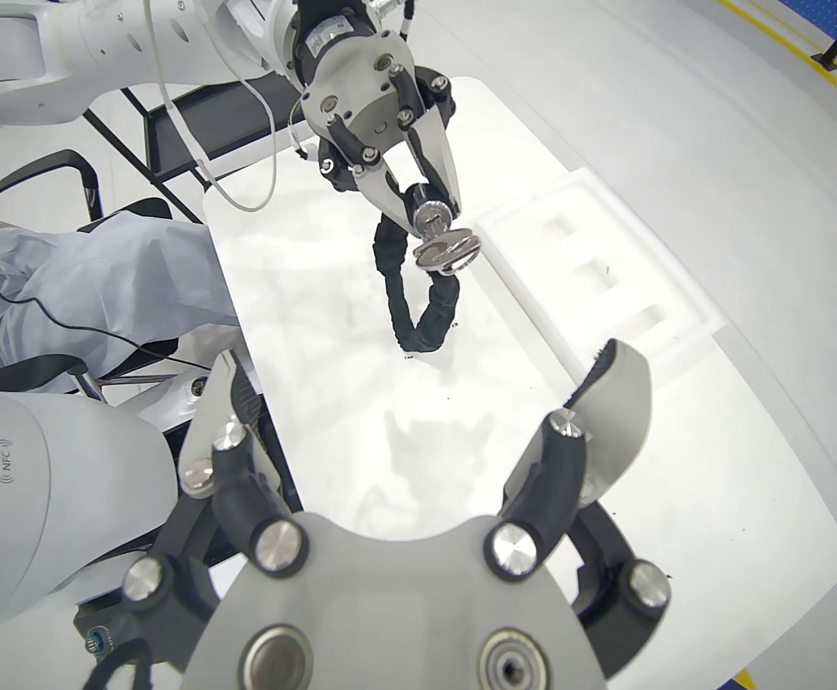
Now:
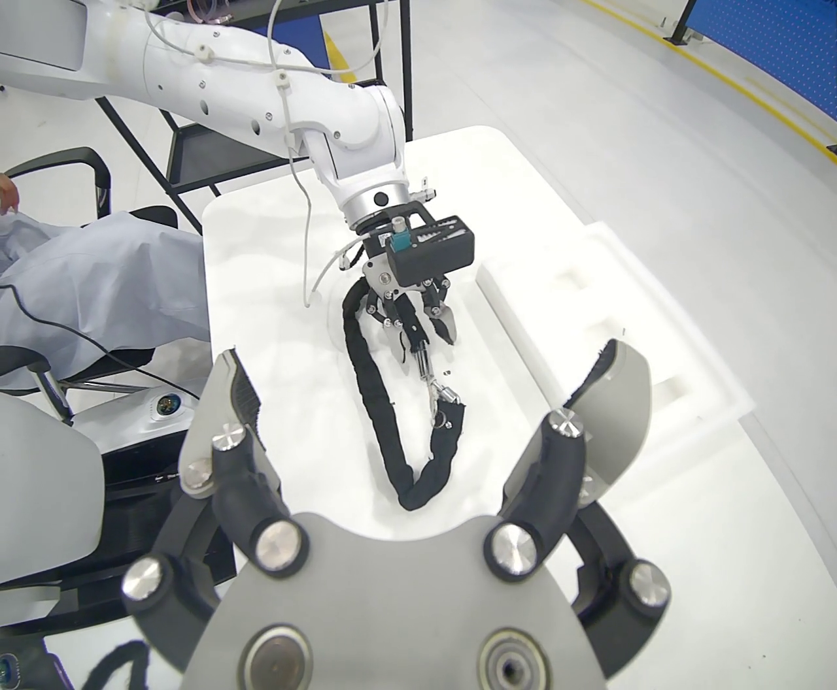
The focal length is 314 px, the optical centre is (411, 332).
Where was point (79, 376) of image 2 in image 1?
[113, 372]
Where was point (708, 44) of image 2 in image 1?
out of view
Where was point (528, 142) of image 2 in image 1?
[507, 78]
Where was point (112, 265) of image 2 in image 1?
[129, 265]
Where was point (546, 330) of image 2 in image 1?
[539, 276]
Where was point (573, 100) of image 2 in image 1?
[550, 27]
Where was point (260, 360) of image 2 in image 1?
[287, 334]
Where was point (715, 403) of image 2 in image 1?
[690, 324]
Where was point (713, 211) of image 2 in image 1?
[699, 134]
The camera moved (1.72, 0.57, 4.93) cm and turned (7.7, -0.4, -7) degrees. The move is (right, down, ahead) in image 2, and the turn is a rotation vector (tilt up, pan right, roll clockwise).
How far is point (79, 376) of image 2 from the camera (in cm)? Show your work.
Match in image 1: (113, 372)
Lens distortion: too large to triangulate
Depth ≈ 57.3 cm
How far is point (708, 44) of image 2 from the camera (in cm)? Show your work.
Match in image 1: out of view, so can't triangulate
Depth ≈ 212.6 cm
